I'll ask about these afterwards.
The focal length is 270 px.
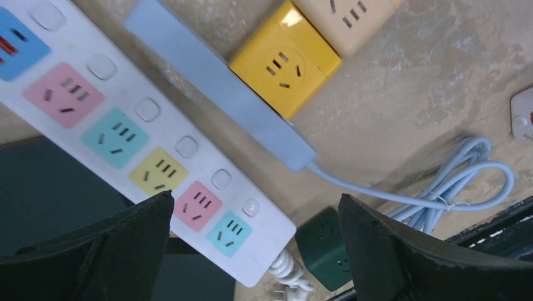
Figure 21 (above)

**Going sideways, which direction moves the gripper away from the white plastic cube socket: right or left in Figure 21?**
left

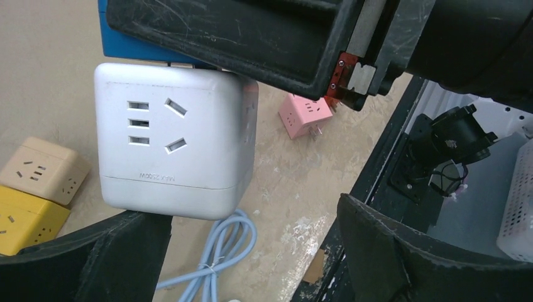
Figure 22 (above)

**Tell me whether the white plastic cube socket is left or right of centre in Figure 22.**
left

